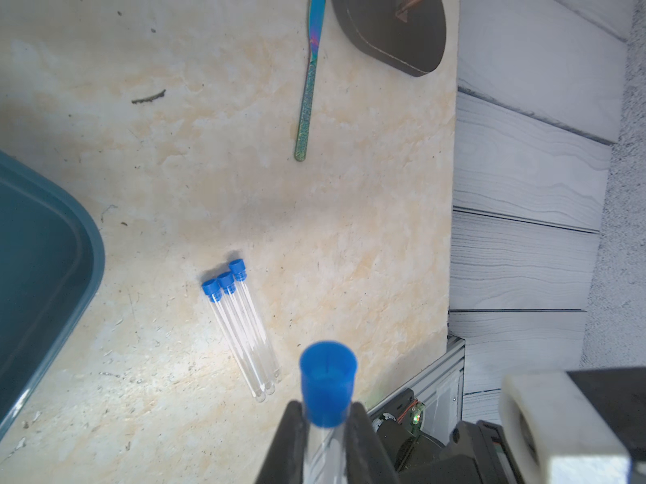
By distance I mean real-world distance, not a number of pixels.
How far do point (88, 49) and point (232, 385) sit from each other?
0.317 metres

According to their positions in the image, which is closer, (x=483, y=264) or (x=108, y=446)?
(x=108, y=446)

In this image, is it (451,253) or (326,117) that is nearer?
(326,117)

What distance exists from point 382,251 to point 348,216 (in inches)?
3.74

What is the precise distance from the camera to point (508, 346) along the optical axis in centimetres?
62.9

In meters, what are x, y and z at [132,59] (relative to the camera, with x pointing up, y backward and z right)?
(0.139, -0.226, -0.156)

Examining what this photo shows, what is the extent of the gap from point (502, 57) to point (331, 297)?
50.8 centimetres

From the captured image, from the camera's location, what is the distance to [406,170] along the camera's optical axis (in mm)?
464

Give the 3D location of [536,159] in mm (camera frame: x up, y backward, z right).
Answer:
(141, -517, 392)

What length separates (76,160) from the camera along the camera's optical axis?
20.9cm

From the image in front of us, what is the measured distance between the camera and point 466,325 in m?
0.663

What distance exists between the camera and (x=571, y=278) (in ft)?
1.741

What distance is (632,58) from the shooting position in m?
0.430

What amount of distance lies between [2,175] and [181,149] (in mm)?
119

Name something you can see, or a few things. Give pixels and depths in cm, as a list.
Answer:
- knife (308, 92): 33.0 cm

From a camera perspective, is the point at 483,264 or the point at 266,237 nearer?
the point at 266,237

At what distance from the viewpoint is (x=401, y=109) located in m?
0.438

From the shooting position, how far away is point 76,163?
0.209 m
